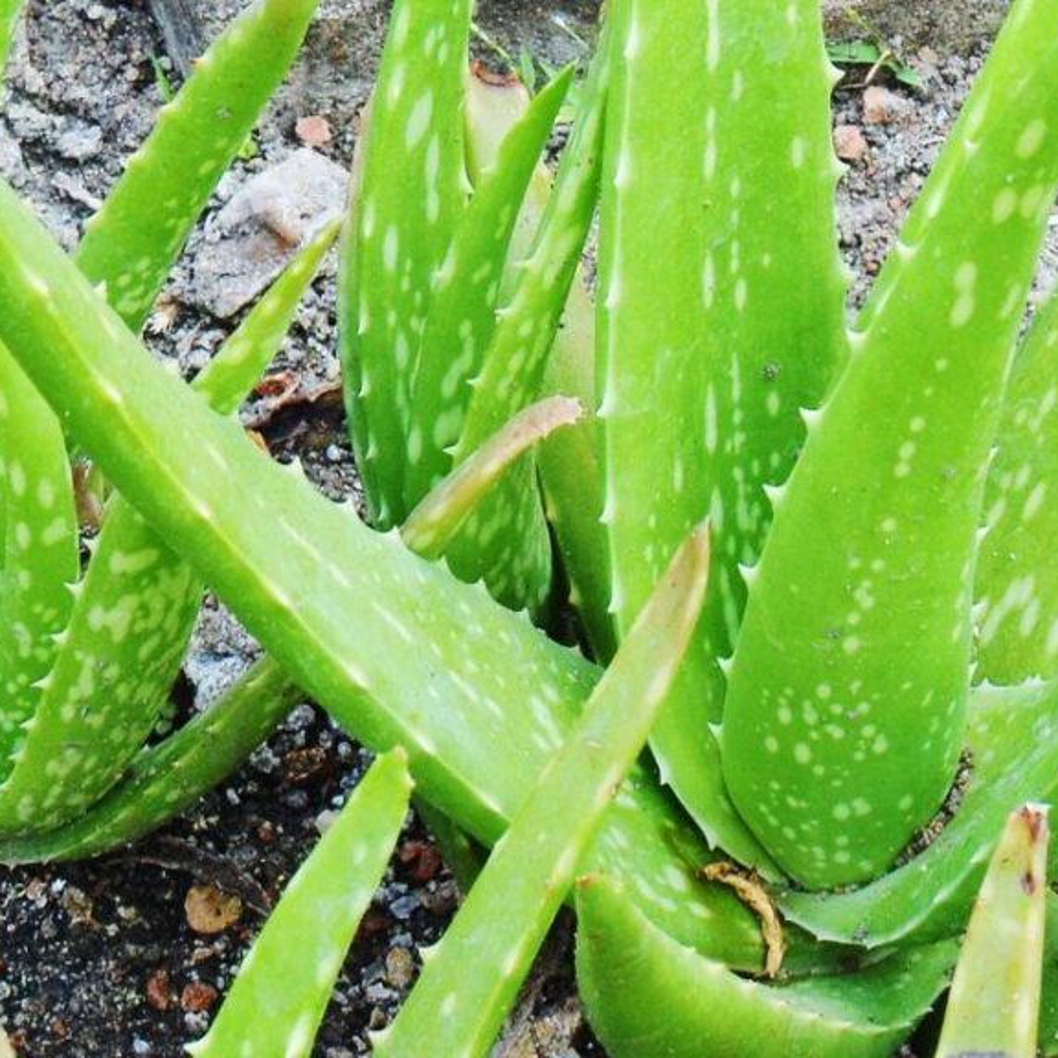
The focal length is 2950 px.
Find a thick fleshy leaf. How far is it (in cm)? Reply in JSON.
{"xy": [261, 684], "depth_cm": 101.3}
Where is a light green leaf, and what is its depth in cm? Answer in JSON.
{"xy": [546, 834], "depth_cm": 80.6}
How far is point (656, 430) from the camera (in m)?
0.977
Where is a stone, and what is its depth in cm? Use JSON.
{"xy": [265, 230], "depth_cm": 136.3}
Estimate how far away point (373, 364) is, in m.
1.072
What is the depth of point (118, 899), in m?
1.131
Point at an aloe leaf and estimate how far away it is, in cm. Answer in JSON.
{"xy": [129, 621], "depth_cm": 97.6}
